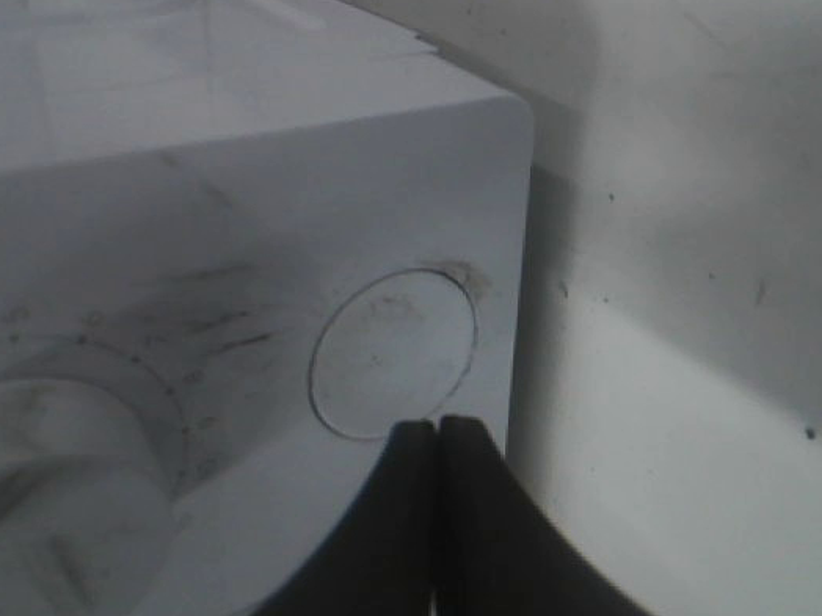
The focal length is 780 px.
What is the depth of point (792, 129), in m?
0.119
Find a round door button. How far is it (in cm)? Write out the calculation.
Location: (394, 355)
Endpoints: (326, 428), (459, 281)
Size in the image = √((459 - 326)² + (428 - 281)²) = 198 px
Physical size ≈ 3.6 cm
Distance from the camera = focal length · physical size / size in the image = 780 · 3.6 / 198 = 14.2 cm
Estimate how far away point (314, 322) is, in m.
0.132
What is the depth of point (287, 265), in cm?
12.5
